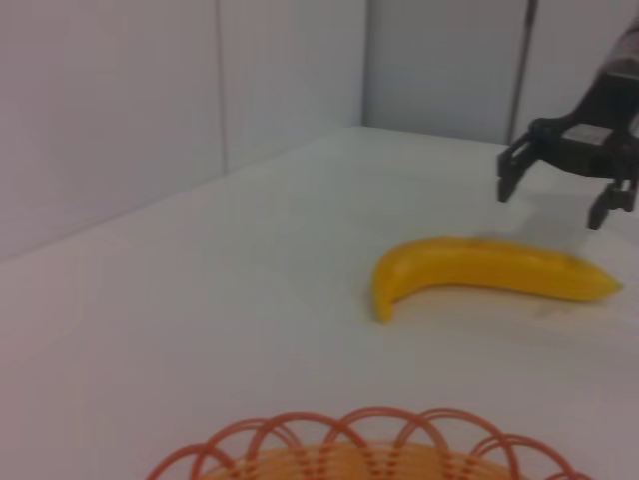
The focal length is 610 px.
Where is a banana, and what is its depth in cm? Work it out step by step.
Position in the image: (444, 260)
Edges: (372, 284), (586, 261)
Span in the image = sqrt((586 - 372)^2 + (284 - 261)^2) = 215 px
Physical span ≈ 17.6 cm
Depth = focal length * physical span / span in the image = 610 * 17.6 / 215 = 49.9 cm
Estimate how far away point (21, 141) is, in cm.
54.1
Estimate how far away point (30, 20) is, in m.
0.52
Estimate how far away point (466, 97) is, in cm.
97.8
